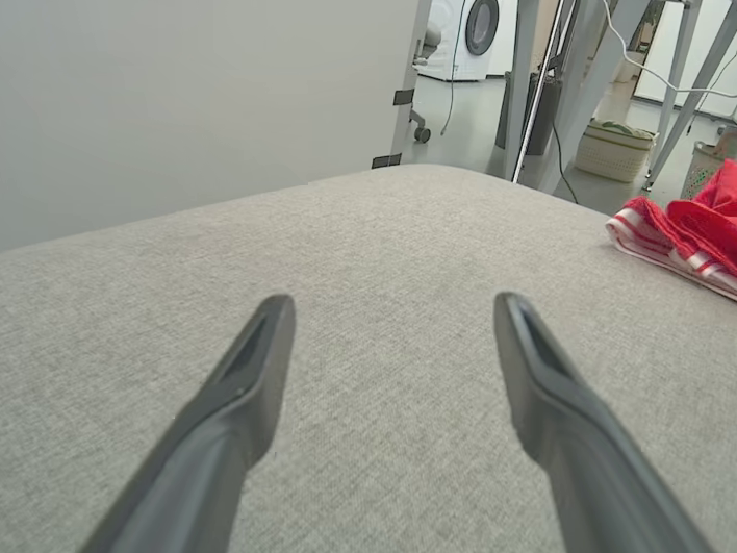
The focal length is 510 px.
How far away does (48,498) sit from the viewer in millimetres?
129

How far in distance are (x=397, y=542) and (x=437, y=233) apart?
0.25m

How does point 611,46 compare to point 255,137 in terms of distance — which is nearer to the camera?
point 255,137

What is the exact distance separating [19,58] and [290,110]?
283 millimetres

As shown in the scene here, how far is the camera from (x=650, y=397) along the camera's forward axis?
22.2cm

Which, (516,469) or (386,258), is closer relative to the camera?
(516,469)

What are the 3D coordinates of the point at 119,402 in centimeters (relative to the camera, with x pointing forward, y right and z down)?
(16.3, -8.0, 4.0)

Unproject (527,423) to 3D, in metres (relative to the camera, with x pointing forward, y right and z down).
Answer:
(0.085, 0.027, 0.025)

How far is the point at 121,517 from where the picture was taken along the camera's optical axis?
0.198ft

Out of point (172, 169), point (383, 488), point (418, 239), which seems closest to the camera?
point (383, 488)

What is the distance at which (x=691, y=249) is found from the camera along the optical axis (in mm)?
337

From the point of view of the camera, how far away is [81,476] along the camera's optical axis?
13.6 centimetres

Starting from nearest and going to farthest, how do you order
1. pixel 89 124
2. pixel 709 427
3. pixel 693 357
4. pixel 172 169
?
1. pixel 709 427
2. pixel 693 357
3. pixel 89 124
4. pixel 172 169

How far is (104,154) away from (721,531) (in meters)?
0.52

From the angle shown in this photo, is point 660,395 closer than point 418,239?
Yes

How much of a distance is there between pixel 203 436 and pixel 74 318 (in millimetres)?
161

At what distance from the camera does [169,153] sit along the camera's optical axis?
519mm

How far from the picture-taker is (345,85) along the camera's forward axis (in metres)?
0.65

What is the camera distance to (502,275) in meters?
0.31

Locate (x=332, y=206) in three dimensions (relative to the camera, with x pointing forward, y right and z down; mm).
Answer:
(377, -26, -52)

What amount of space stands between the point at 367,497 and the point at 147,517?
0.318ft

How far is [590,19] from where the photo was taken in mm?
861

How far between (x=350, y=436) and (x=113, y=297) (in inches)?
4.94
